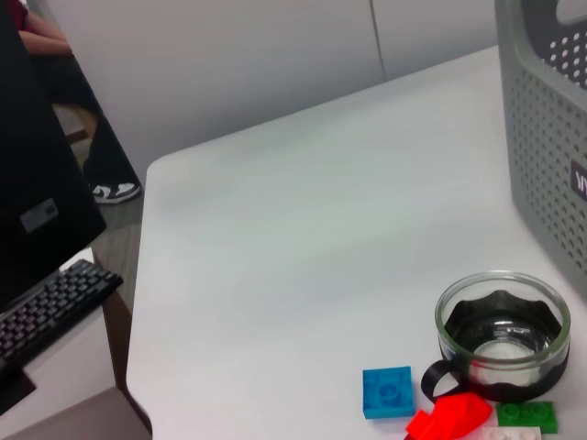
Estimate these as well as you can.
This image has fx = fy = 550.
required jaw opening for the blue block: 0.032 m
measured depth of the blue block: 0.355 m
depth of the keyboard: 0.827 m
